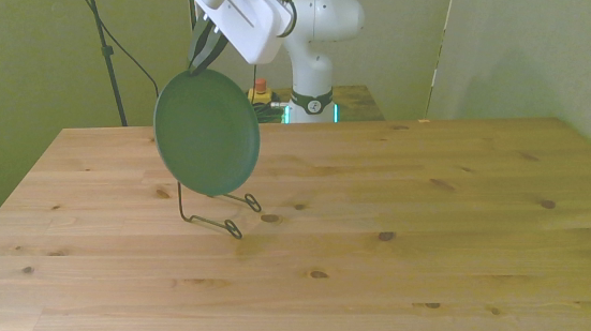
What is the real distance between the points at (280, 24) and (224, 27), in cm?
8.2
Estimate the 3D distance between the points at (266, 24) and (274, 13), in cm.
1.5
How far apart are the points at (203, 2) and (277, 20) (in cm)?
12.5
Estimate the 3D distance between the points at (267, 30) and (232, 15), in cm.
6.2
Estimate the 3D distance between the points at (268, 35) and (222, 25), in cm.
7.7
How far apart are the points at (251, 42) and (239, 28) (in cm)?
2.6
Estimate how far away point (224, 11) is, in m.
0.541
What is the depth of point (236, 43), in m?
0.538
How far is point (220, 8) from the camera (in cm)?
54.5
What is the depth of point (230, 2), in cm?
53.2
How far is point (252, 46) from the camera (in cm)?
51.9
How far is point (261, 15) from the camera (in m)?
0.501
